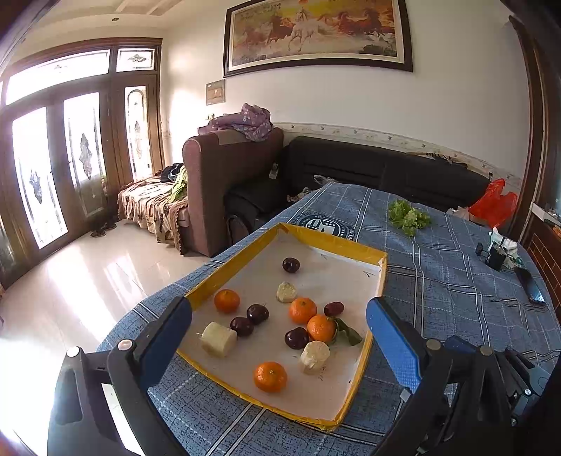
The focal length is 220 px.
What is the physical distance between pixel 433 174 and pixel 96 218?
3642 mm

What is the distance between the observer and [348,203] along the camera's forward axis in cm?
63.4

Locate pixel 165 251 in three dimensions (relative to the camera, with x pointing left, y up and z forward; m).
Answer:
(1.009, -0.136, 1.723)

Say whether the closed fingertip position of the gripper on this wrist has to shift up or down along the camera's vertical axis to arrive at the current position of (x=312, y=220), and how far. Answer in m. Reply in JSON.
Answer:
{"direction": "up", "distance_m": 0.072}

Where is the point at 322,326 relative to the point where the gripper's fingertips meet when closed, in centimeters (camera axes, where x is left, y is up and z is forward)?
(-5.1, -7.4, 10.9)

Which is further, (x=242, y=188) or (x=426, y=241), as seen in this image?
(x=242, y=188)

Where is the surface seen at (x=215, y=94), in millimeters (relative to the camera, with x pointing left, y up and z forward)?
(752, 1646, 2046)

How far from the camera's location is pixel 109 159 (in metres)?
2.048

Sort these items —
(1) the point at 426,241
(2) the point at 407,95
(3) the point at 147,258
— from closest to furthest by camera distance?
(1) the point at 426,241, (2) the point at 407,95, (3) the point at 147,258

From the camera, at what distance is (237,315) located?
28.1cm

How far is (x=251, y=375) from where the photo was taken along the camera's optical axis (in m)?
0.206

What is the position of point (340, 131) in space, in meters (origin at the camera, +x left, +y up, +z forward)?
(-0.523, 0.891, 1.641)

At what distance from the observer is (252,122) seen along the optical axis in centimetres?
134.7

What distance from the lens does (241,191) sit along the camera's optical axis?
4.714 ft

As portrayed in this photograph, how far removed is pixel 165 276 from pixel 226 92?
6.543ft

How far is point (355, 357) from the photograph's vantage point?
0.227m

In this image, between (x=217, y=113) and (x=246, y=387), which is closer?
(x=246, y=387)

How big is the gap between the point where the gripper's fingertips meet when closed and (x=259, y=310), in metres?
0.155

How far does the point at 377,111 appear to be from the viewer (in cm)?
141.2

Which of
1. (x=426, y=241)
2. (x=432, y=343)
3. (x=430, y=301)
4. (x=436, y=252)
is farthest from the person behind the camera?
(x=426, y=241)

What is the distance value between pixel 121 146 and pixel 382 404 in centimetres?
330.4

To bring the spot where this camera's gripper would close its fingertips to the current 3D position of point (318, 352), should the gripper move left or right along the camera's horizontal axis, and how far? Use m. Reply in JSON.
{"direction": "right", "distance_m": 0.042}

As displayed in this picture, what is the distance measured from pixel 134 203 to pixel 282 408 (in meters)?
2.282

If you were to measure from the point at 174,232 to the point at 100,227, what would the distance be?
60.29 inches

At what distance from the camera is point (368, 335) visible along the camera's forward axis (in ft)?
0.768

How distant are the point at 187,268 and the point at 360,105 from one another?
6.291 ft

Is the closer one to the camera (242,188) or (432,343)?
(432,343)
